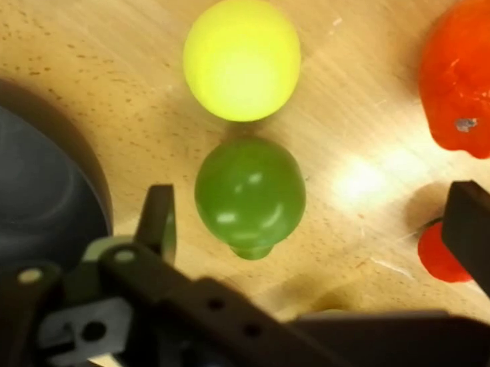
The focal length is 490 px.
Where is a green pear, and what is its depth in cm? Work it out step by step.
Location: (251, 192)
Endpoints: (210, 153), (290, 233)
Apparent span = √((290 − 210)² + (233 − 153)²) = 113 px
True span ≈ 6.2 cm
Depth = focal length × true span ÷ apparent span = 490 × 6.2 ÷ 113 = 26.9 cm
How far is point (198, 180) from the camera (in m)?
0.27
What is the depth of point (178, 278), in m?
0.10
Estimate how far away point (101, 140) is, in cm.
29.9
